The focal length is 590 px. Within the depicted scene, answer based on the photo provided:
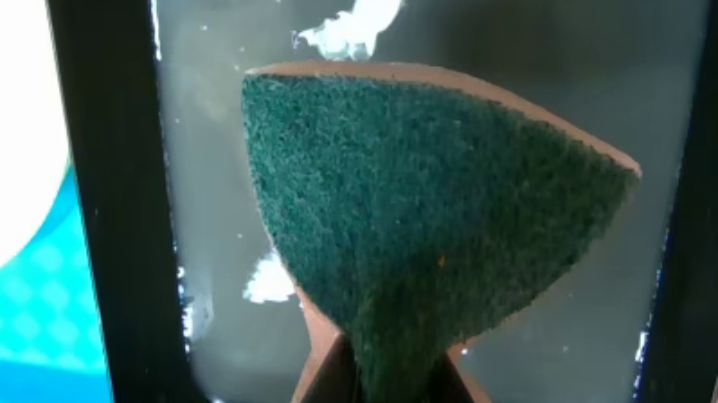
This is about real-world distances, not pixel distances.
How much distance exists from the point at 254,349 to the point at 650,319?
0.484 ft

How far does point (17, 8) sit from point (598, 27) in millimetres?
188

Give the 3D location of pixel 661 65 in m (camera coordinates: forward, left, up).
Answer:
(0.165, -0.089, 0.040)

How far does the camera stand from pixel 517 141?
2.98 inches

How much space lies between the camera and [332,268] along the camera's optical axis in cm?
8.1

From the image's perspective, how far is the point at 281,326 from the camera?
232 mm

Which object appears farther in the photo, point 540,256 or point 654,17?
point 654,17

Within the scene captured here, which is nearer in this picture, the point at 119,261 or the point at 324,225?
the point at 324,225

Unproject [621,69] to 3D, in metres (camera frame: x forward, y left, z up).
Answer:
(0.168, -0.078, 0.039)

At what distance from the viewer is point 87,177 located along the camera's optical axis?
17.9cm

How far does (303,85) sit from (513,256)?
0.120ft

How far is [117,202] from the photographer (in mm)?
193

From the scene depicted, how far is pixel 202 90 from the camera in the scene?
198 millimetres

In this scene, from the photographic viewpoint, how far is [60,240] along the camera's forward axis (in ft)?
0.787

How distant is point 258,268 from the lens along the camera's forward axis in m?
0.223

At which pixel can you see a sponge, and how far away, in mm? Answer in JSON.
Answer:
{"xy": [427, 207], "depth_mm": 76}

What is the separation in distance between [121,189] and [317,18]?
0.085 metres

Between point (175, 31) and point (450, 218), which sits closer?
point (450, 218)
